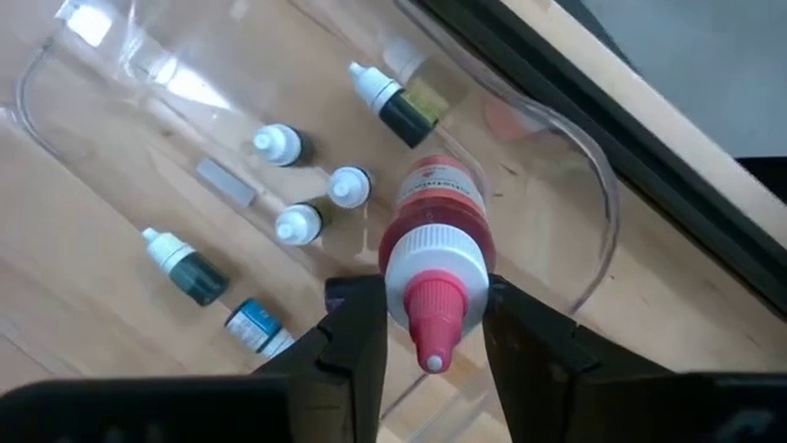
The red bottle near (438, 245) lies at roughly 10.1 cm from the camera.
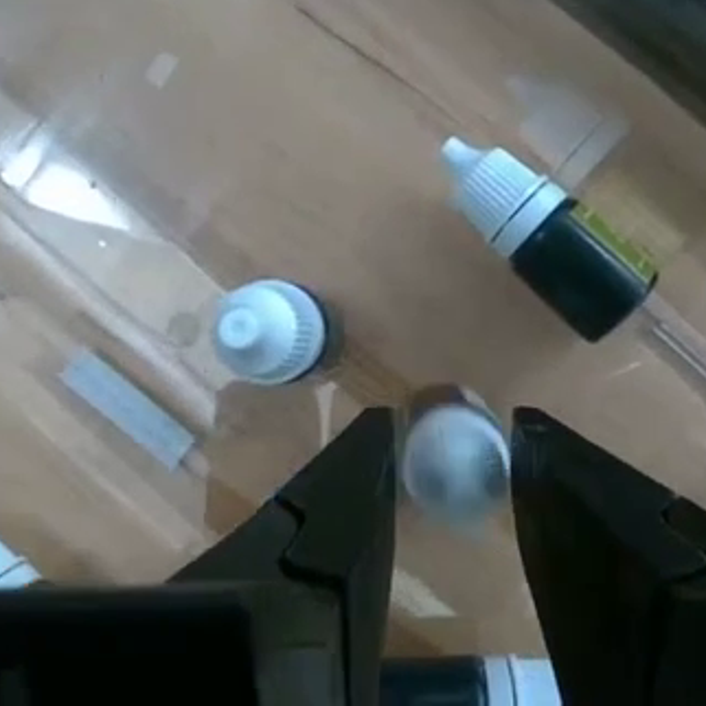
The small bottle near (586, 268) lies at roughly 13.3 cm from the camera.
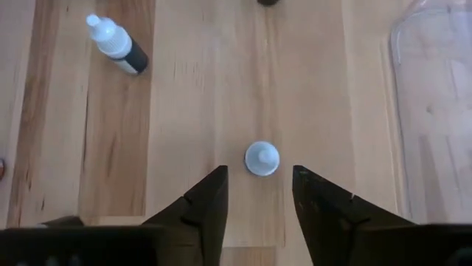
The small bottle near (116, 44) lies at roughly 13.1 cm from the camera.
